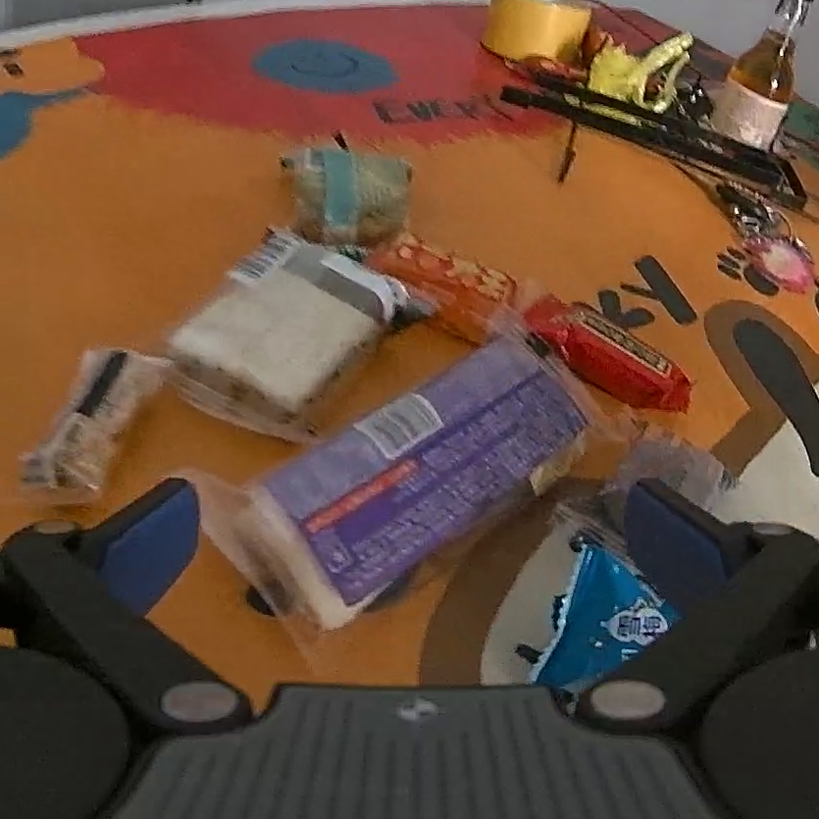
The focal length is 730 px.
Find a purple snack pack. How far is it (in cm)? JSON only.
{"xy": [435, 461], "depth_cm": 19.7}
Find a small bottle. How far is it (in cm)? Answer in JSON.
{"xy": [751, 107], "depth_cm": 47.6}
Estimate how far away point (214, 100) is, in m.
0.390
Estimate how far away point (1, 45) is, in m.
0.405
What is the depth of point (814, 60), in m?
0.717
